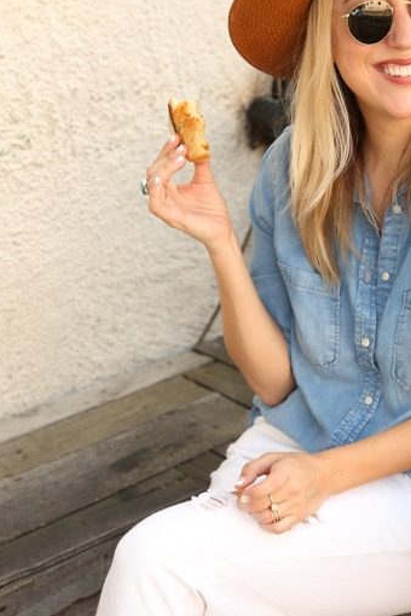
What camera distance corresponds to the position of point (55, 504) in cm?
243

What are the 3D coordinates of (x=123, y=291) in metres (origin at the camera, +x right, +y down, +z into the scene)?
(-0.21, -0.04, 3.06)

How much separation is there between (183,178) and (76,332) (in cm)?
50

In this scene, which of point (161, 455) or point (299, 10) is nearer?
point (299, 10)

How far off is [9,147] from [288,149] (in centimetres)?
81

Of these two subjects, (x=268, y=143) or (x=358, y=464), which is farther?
(x=268, y=143)

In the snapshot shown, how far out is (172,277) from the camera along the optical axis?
318cm

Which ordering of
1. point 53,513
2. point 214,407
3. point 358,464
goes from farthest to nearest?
1. point 214,407
2. point 53,513
3. point 358,464

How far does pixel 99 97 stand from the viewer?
2.85 m

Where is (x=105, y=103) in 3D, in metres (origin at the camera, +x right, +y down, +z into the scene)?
(-0.24, -0.49, 2.87)

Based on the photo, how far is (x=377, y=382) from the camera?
6.69 feet

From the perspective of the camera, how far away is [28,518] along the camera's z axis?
2.37 metres

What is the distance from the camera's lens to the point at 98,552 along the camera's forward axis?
2.29 meters

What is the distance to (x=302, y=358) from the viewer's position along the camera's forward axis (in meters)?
2.14

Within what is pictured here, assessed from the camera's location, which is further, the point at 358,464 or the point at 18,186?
the point at 18,186

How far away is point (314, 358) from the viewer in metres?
2.08

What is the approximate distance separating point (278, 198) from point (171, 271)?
3.51 ft

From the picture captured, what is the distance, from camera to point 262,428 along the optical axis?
221 centimetres

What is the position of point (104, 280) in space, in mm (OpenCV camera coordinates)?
(-257, -67, 3000)

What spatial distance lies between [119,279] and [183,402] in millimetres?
373

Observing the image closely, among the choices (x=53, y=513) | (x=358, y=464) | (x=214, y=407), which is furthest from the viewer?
(x=214, y=407)

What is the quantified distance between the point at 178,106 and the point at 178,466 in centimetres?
88

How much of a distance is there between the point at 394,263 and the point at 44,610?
3.10ft
